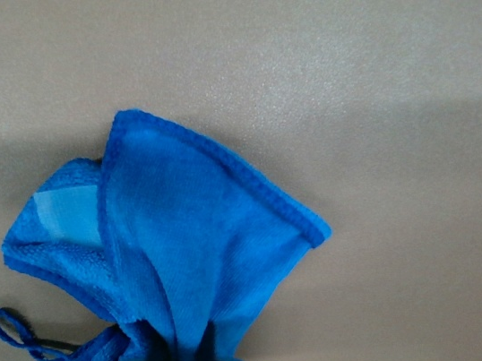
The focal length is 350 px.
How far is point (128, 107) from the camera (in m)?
0.14
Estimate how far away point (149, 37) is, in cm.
13.6
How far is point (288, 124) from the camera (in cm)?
14.6
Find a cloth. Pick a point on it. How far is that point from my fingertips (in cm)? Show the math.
Where the fingertips would meet: pixel (185, 342), depth ≈ 16.4 cm
Cloth: pixel (168, 235), depth ≈ 13.4 cm
Forward = object depth - fingertip depth = 13.4 - 16.4 = -3.0 cm
Right of the fingertips ≈ -0.4 cm
Down from the fingertips ≈ -5.3 cm
Total distance = √(forward² + right² + down²) = √((-3.0)² + (-0.4)² + (-5.3)²) = 6.1 cm
